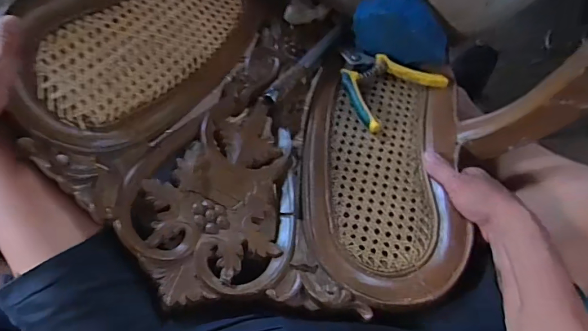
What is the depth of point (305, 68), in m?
0.580
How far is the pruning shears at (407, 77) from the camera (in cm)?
58.9
